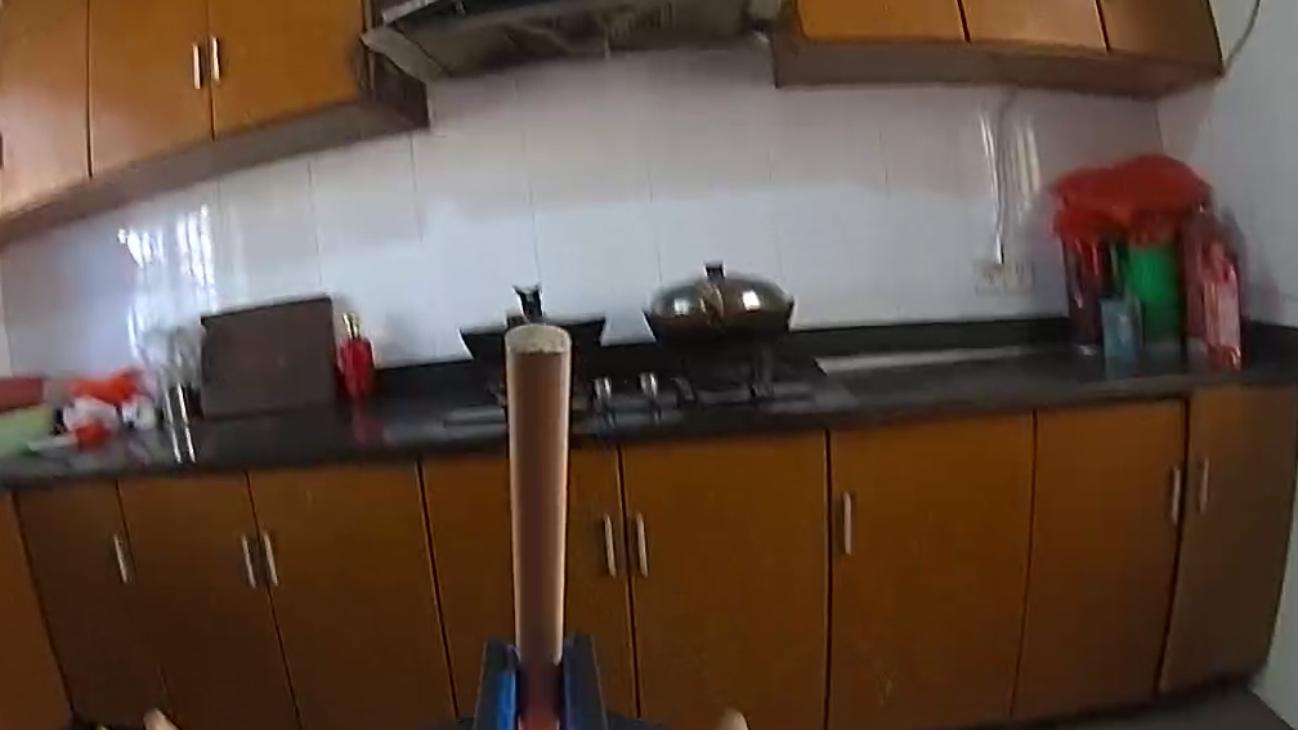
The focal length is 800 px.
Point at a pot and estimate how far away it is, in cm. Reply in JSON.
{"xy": [716, 308], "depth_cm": 153.6}
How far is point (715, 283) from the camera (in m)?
1.547
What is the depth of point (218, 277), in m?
2.131
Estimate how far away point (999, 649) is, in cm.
138.3
